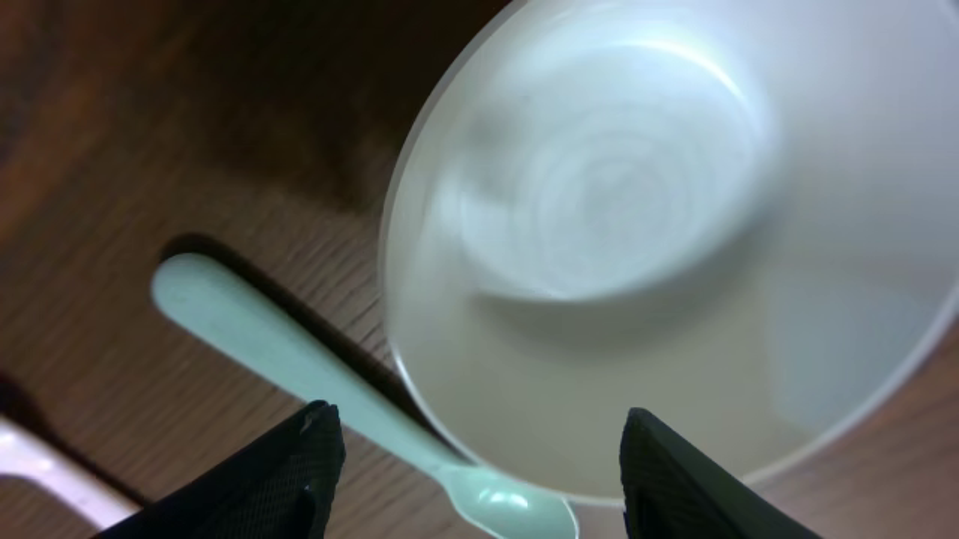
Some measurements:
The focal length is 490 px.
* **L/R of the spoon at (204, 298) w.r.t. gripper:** left
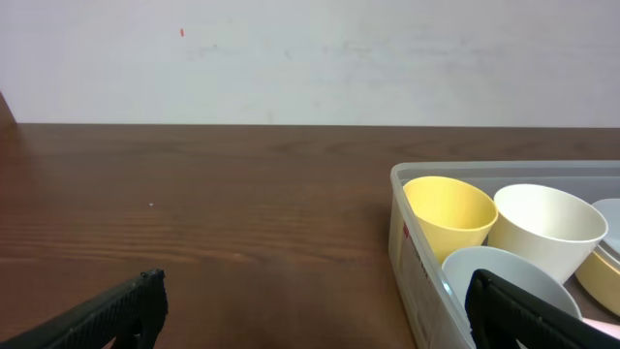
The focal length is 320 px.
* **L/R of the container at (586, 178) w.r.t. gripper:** right
